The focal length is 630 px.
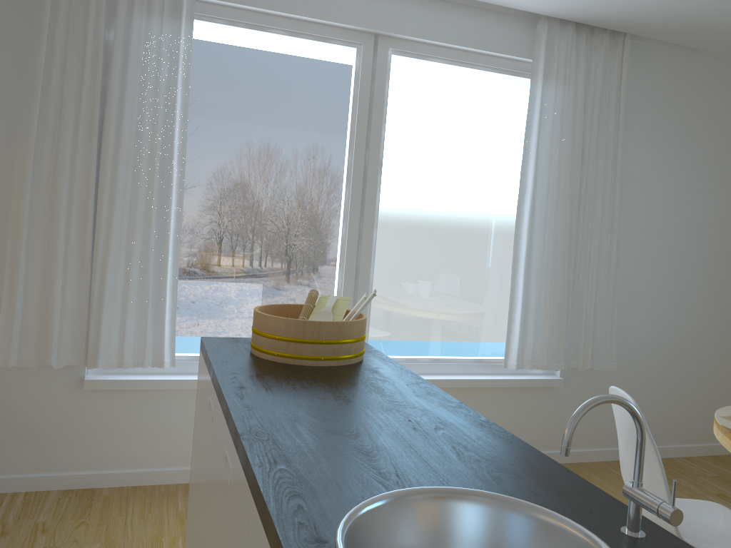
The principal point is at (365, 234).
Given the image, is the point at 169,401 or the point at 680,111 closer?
the point at 169,401

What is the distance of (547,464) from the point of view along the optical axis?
4.06 feet

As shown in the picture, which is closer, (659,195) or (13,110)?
(13,110)

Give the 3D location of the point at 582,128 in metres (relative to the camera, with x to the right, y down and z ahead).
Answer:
(1.32, -0.64, 3.82)

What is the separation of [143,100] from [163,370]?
1.36m

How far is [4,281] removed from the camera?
113 inches

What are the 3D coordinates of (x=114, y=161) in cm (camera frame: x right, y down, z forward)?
(-119, -34, 299)

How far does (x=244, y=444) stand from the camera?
3.97ft

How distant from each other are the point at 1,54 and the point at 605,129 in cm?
332

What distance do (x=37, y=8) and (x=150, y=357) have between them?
171cm

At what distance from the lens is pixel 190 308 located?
3303mm

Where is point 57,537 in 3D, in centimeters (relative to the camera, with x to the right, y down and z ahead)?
(-127, 125, 261)

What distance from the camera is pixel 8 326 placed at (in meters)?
2.88

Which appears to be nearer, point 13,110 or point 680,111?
point 13,110

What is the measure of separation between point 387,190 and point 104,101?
1.55m

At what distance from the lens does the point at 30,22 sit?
2.93 meters

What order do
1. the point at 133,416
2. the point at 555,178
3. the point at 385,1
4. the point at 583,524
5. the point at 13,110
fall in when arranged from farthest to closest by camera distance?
the point at 555,178 > the point at 385,1 > the point at 133,416 > the point at 13,110 > the point at 583,524

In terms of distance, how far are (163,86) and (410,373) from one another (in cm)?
196

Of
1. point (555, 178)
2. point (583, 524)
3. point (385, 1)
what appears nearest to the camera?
point (583, 524)

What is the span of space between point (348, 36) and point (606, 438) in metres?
2.98

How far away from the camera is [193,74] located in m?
3.26

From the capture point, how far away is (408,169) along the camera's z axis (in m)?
3.67

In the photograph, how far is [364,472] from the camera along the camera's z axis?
113 cm
